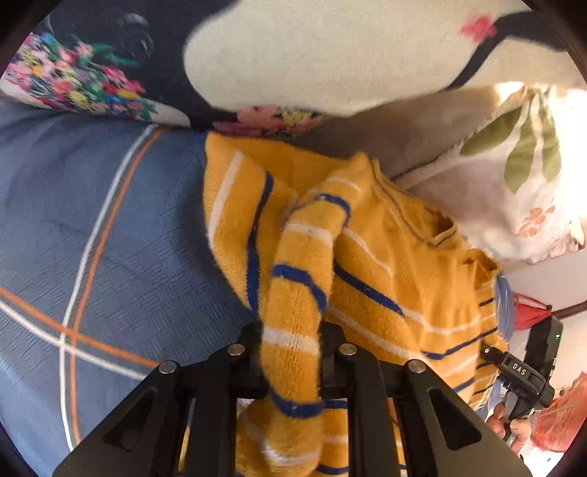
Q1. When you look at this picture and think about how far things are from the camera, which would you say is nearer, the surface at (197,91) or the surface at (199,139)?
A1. surface at (197,91)

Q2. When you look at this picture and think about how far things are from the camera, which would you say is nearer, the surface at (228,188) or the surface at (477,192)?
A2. surface at (228,188)

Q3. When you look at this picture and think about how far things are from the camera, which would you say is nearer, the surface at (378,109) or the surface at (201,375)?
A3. surface at (201,375)

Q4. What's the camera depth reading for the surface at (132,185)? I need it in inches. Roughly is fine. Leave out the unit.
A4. 4

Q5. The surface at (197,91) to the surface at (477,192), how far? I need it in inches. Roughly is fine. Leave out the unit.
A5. 10

